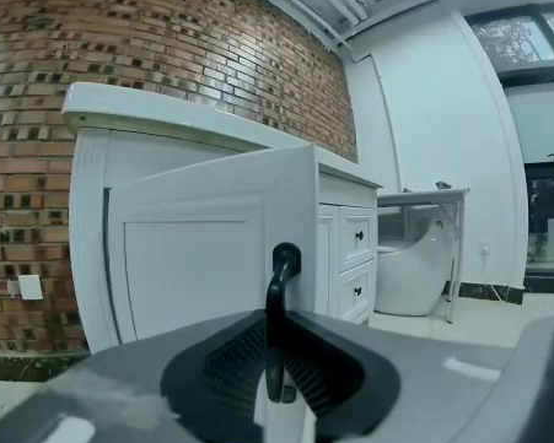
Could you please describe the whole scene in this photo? A wide-angle view shows a white cabinet with a countertop in a room with a brick wall and a white wall. Part of a dark gripper is visible in the foreground, near a black handle. In the background there are a table, a rounded white object and a window.
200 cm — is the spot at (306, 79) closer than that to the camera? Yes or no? Yes
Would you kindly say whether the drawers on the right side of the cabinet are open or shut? They are shut.
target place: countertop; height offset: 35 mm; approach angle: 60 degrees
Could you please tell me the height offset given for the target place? 35 mm
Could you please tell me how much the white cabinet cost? I'm sorry, but the photo can't show what the cabinet cost.
